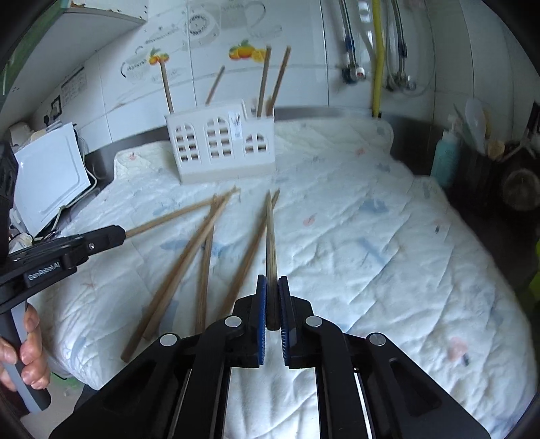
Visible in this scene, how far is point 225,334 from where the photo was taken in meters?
0.071

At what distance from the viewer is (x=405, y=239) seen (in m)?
0.202

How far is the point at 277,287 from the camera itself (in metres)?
0.122

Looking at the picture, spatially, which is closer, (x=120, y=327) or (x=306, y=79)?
(x=120, y=327)

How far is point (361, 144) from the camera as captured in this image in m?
0.448

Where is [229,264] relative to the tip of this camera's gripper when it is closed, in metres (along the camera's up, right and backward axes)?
(0.003, -0.040, -0.070)

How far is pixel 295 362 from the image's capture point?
0.214 feet

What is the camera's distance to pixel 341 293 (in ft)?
0.528

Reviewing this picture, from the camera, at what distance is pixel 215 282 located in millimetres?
182

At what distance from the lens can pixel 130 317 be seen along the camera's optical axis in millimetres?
149

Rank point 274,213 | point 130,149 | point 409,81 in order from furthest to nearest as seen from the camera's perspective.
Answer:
1. point 130,149
2. point 409,81
3. point 274,213

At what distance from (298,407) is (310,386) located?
0.017 metres

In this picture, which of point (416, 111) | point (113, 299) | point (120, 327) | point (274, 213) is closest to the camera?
point (120, 327)

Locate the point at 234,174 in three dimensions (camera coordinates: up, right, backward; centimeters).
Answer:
(10.1, -6.3, -36.6)

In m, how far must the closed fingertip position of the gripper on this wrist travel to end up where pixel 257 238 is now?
0.102

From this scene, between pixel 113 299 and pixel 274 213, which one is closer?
pixel 113 299

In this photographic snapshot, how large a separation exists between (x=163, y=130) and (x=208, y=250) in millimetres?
439

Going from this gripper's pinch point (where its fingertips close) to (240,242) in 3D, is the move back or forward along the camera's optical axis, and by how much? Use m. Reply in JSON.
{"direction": "forward", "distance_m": 0.096}

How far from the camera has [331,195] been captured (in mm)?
295

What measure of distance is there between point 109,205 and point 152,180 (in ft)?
0.397

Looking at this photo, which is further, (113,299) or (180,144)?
(180,144)

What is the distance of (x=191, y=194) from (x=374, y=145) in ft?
1.443

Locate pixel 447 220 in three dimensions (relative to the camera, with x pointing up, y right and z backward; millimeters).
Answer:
(13, 261, -221)

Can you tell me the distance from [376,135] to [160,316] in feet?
1.800

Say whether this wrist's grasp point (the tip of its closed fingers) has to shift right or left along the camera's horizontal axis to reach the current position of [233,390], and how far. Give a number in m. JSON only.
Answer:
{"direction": "left", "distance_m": 0.024}

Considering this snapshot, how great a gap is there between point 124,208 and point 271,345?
35.9 centimetres

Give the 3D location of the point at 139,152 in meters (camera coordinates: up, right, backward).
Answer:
(0.222, -0.372, -0.480)
